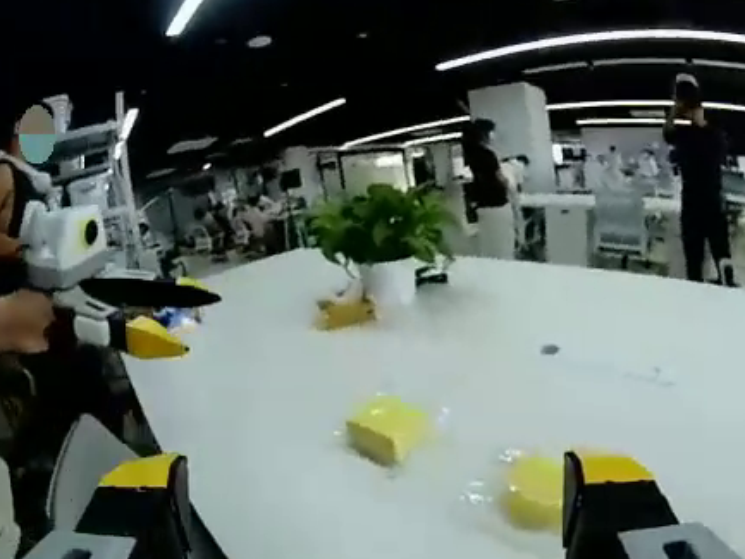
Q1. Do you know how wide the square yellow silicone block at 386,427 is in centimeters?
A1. Best guess: 8.8 centimeters.

